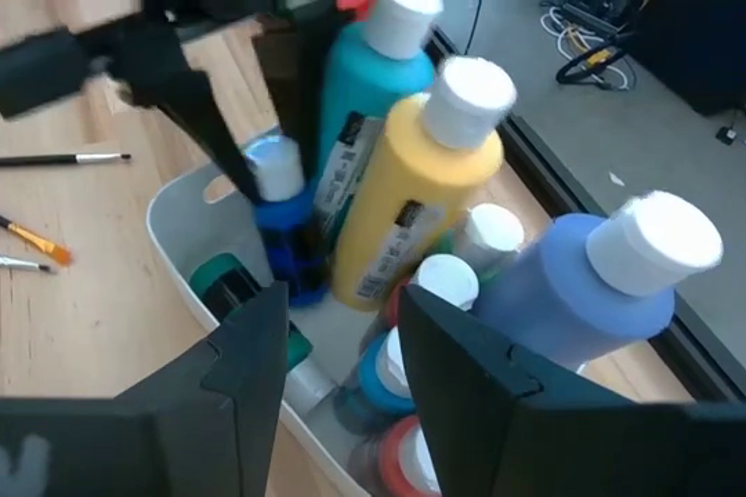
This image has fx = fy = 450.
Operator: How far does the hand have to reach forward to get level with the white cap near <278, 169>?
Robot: 123mm
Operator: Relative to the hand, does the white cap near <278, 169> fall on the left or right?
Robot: left
